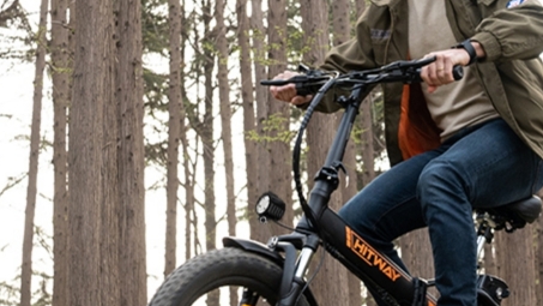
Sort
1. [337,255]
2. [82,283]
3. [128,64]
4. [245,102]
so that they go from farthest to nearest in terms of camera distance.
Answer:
[245,102] → [128,64] → [82,283] → [337,255]

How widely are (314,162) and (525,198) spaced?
5.81m

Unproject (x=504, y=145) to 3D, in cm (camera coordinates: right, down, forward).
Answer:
(91, -3, 375)

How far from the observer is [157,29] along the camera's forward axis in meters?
21.0

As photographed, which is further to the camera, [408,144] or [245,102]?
[245,102]

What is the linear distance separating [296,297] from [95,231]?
399cm

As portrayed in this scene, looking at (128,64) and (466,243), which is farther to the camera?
(128,64)

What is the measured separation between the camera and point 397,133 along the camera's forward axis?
4.13m

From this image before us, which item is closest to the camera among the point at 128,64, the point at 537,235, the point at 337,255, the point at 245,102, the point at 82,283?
the point at 337,255

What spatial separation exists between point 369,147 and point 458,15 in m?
14.2

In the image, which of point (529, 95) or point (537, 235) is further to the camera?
point (537, 235)

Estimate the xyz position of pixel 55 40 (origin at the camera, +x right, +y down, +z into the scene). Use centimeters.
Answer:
(-323, -169, 1513)

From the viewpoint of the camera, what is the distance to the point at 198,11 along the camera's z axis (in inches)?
873

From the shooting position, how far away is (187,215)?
21288mm

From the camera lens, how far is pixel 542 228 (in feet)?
64.7

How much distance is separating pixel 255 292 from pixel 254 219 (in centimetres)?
1226

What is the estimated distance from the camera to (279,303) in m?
3.29

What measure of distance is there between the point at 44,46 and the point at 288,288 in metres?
10.9

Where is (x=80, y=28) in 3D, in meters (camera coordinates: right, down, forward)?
(-1.36, -0.90, 7.21)

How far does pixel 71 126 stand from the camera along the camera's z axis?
7.31 meters

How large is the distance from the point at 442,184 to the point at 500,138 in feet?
1.26

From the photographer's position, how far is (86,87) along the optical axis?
717cm

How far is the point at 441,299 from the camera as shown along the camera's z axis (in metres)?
3.60
